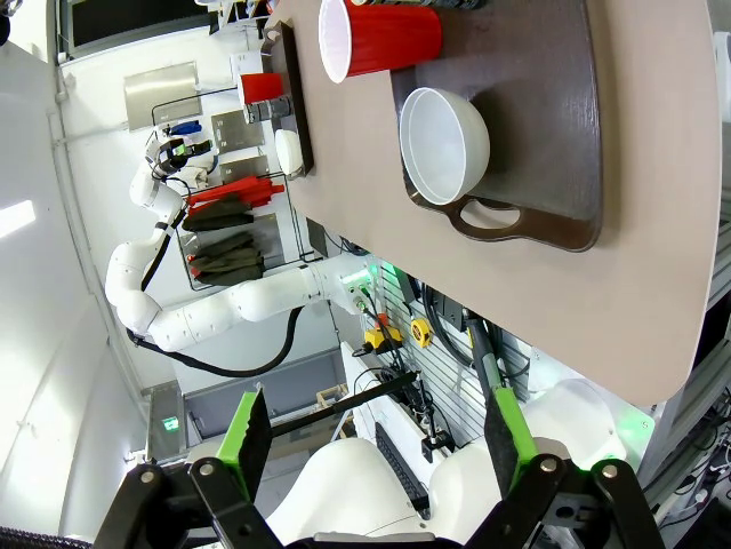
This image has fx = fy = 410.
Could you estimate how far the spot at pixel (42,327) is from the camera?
239.1cm
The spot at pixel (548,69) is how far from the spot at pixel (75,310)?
392.1cm
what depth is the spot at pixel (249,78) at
91.9cm
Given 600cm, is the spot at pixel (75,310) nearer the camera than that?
yes
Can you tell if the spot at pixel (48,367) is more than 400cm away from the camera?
no
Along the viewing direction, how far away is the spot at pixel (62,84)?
262.6cm
